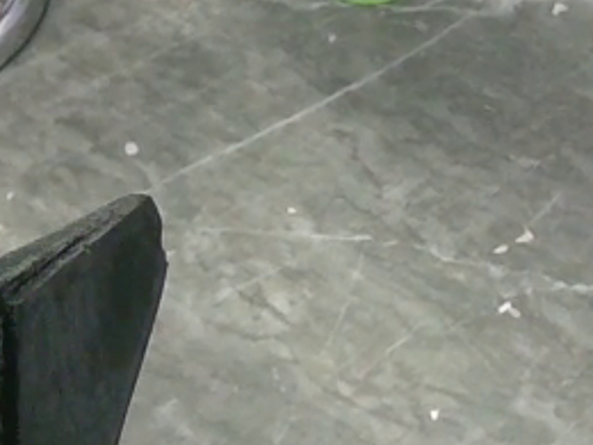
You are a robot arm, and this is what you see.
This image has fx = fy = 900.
Question: the spot at pixel (5, 274) or the spot at pixel (71, 201) nearer to camera
Format: JSON
Answer: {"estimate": "spot at pixel (5, 274)"}

Question: Compute the depth of the spot at pixel (461, 398) in camera coordinates. Use inches. Format: JSON
Answer: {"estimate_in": 18.7}

Question: Depth of the spot at pixel (135, 165) from the viewer, in inches? Format: JSON
Answer: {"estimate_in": 20.7}

Question: How far does the spot at pixel (35, 60) sit from the spot at pixel (135, 165), in inches? Format: JSON
Answer: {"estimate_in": 3.6}

Question: Is the separation between the spot at pixel (35, 60) and the camera under 30 inches? Format: JSON
Answer: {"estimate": true}

Question: Could you tell me how far apart the spot at pixel (5, 274) and the spot at pixel (425, 243) really are, in inches? Format: JSON
Answer: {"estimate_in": 15.8}

